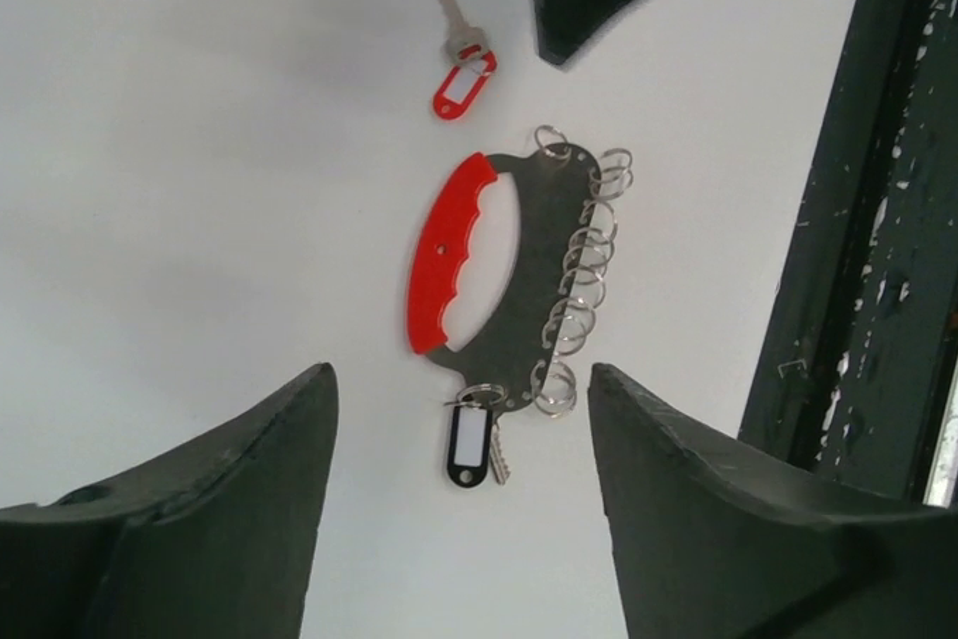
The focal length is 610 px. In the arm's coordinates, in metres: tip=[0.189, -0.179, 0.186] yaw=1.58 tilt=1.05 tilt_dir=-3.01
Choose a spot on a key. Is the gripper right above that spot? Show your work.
Key: pixel (467, 47)
Where the gripper would land: (536, 386)
Error right in the image ≈ -0.036 m
Error up in the image ≈ 0.198 m
Image right, in the arm's axes = (cos(yaw), sin(yaw)) = (cos(1.58), sin(1.58)) = (-0.009, 1.000)
Image up, in the arm's axes = (-sin(yaw), cos(yaw)) = (-1.000, -0.009)
Move = error right * image right + error up * image up = -0.036 * (-0.009, 1.000) + 0.198 * (-1.000, -0.009) = (-0.198, -0.038) m
Goal = tip + move = (0.189, -0.179) + (-0.198, -0.038) = (-0.009, -0.217) m
Distance to move = sqrt((-0.198)^2 + (-0.038)^2) = 0.202 m
Lined up (within 0.02 m)? 0.202 >= 0.02, so no
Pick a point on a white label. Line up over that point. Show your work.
White label: pixel (471, 416)
Where the gripper would land: (536, 386)
Error right in the image ≈ -0.035 m
Error up in the image ≈ -0.016 m
Image right, in the arm's axes = (cos(yaw), sin(yaw)) = (cos(1.58), sin(1.58)) = (-0.009, 1.000)
Image up, in the arm's axes = (-sin(yaw), cos(yaw)) = (-1.000, -0.009)
Move = error right * image right + error up * image up = -0.035 * (-0.009, 1.000) + (-0.016) * (-1.000, -0.009) = (0.016, -0.035) m
Goal = tip + move = (0.189, -0.179) + (0.016, -0.035) = (0.205, -0.214) m
Distance to move = sqrt(0.016^2 + (-0.035)^2) = 0.038 m
Lined up to begin with (within 0.02 m)? 0.038 >= 0.02, so no
